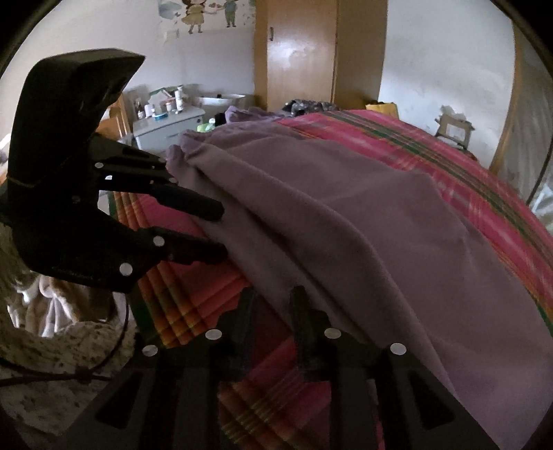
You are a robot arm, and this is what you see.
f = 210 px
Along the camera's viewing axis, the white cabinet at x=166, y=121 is 91 cm out.
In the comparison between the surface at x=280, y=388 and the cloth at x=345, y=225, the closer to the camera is the surface at x=280, y=388.
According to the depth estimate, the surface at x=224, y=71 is 124 cm from the camera.
